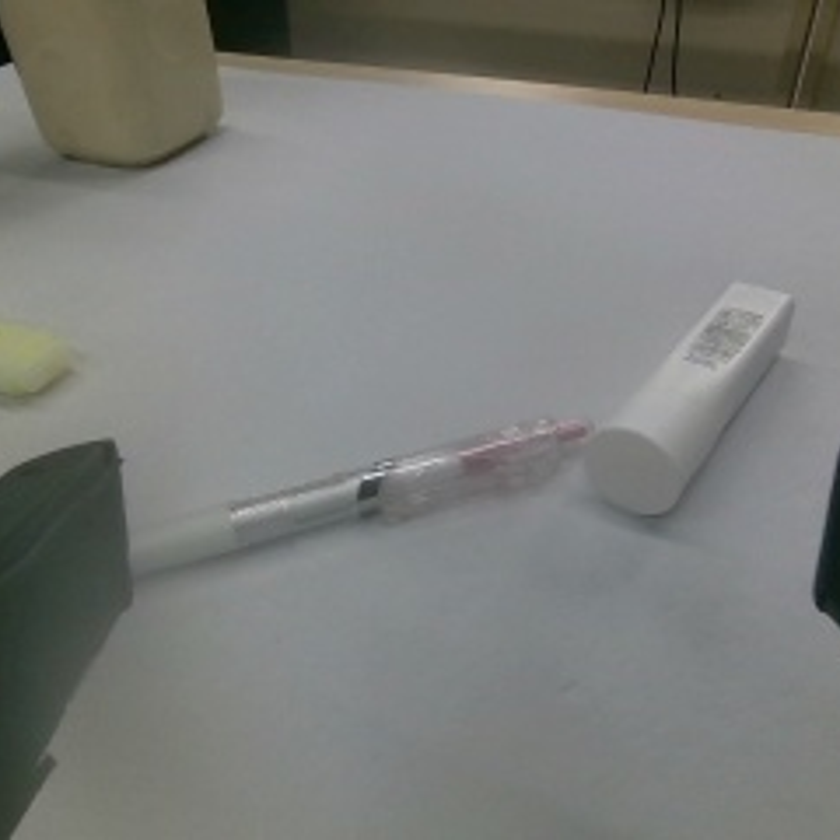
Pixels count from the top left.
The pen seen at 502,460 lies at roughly 196 mm from the camera.
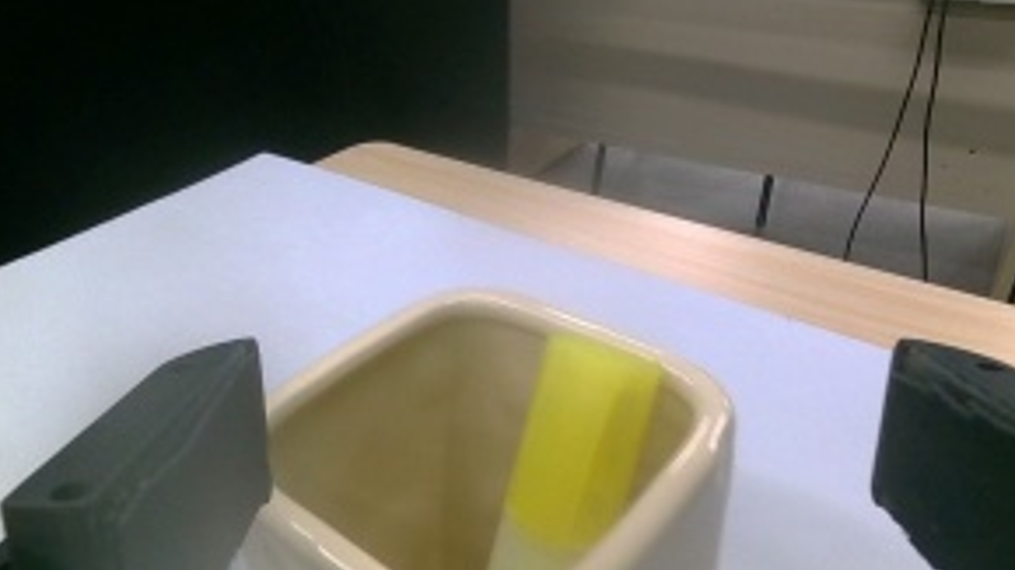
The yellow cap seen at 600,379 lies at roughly 150 mm from the camera.
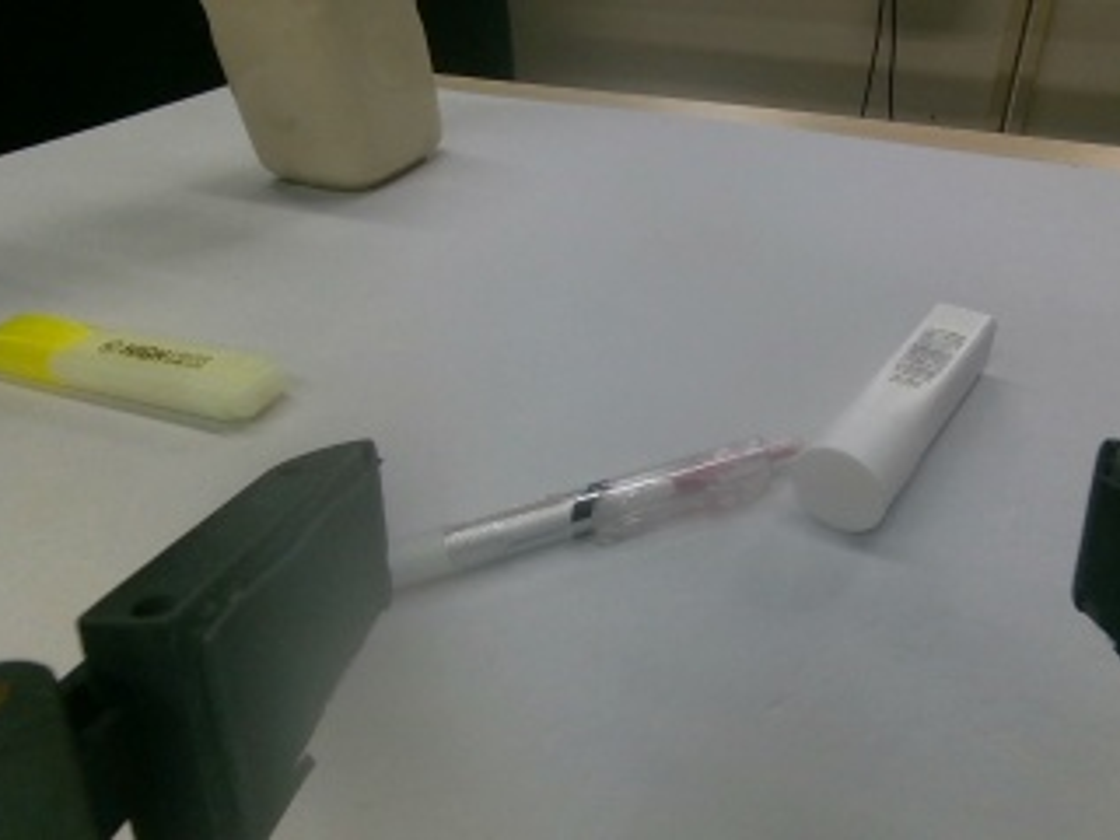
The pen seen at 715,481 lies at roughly 200 mm from the camera.
